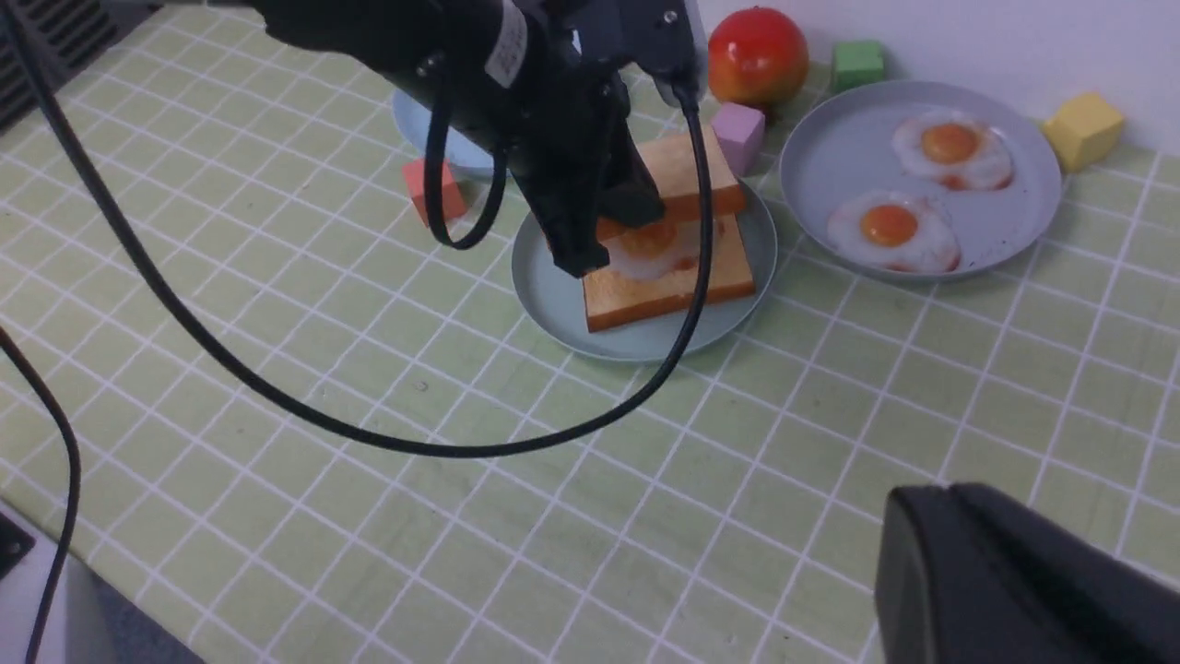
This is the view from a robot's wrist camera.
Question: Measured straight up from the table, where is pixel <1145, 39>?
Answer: It's 83 millimetres up.

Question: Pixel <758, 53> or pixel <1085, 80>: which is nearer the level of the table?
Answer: It's pixel <1085, 80>.

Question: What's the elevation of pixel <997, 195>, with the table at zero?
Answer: Its height is 0 millimetres.

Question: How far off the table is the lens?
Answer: It's 471 millimetres up.

